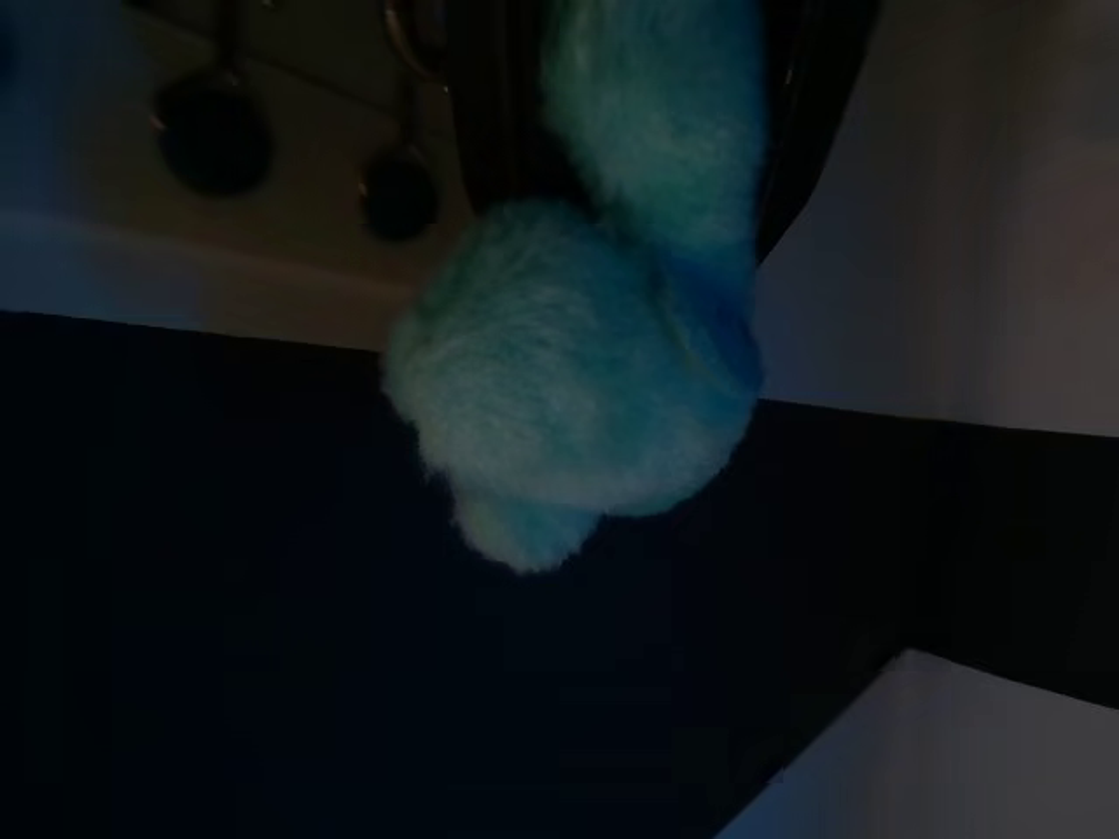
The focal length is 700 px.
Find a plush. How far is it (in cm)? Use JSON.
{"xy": [572, 374], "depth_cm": 7.0}
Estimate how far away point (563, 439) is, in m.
0.07
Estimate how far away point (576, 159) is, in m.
0.07
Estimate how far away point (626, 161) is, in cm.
6.9
